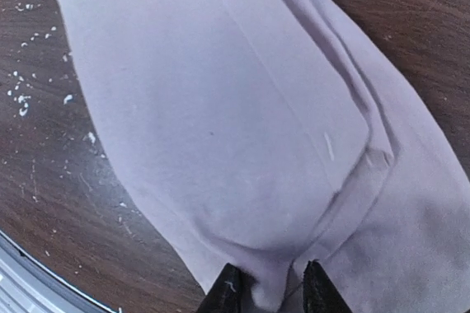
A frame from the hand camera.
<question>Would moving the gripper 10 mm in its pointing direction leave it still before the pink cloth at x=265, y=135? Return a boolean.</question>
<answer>True</answer>
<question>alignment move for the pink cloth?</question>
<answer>In the wrist camera view, aligning the jaws with the pink cloth takes a move of 2 mm to the left and 47 mm up.</answer>
